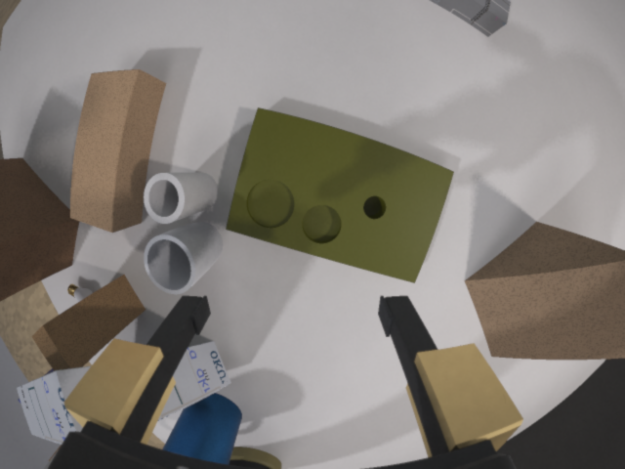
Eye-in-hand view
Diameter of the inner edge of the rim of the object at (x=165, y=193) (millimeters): 23
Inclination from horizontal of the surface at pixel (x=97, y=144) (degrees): 0
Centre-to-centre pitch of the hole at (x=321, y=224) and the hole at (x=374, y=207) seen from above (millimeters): 39
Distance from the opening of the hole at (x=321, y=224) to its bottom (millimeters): 7
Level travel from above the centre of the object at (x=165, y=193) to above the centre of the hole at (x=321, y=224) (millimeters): 100
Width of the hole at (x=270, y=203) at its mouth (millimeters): 34
